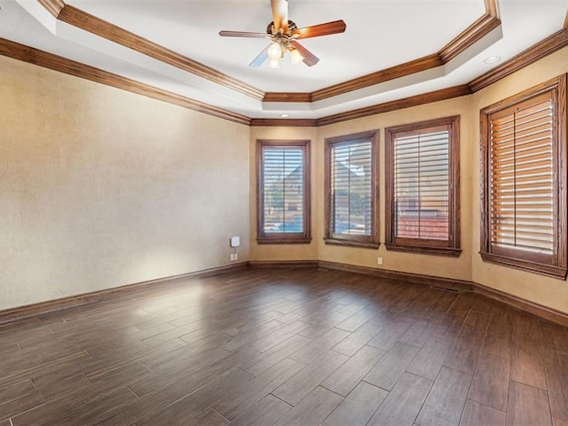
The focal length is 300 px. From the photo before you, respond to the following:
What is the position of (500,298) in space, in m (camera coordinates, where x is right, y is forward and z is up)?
(2.75, 3.98, -1.09)

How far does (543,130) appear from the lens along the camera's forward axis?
343 cm

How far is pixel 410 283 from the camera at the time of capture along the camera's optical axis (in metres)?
4.87

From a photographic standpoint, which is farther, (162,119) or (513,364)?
(162,119)

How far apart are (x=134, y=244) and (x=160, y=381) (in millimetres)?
2478

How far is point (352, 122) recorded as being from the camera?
555cm

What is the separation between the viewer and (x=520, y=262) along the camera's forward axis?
3.71 metres

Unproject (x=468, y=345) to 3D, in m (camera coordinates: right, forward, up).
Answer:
(1.63, 2.75, -1.17)

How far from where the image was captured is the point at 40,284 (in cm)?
327

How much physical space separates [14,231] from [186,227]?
7.01 feet

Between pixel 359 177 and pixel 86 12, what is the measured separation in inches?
174

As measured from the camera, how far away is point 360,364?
2388 mm

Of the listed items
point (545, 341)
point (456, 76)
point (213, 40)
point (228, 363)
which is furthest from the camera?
point (456, 76)

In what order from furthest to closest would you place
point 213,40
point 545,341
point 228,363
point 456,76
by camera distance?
1. point 456,76
2. point 213,40
3. point 545,341
4. point 228,363

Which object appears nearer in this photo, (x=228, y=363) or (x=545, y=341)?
(x=228, y=363)

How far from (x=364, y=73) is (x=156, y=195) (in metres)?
3.59

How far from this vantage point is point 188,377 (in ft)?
7.07

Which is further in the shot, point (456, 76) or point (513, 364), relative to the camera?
point (456, 76)

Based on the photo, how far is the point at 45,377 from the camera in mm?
2107

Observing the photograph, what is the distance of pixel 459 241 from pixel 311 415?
148 inches

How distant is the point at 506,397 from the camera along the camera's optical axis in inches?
79.7

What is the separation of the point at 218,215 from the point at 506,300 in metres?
4.30

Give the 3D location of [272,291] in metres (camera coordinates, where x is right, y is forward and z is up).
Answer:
(-0.18, 4.32, -1.13)
